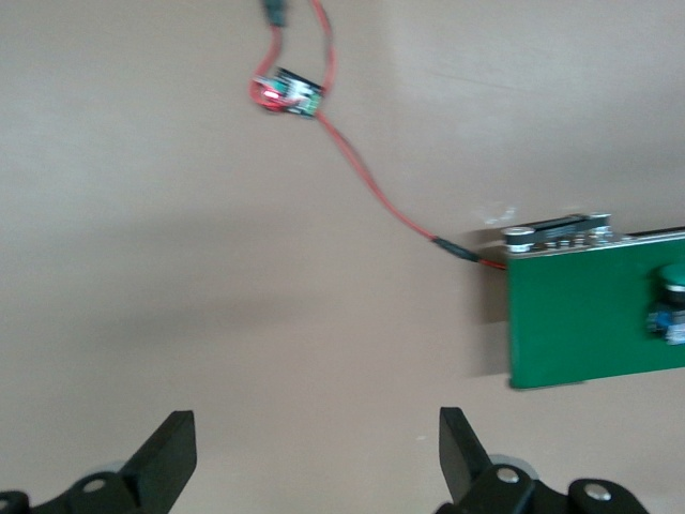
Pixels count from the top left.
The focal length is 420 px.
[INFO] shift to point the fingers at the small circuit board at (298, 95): Left: 39 mm; up: 208 mm
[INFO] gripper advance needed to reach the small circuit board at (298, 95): 278 mm
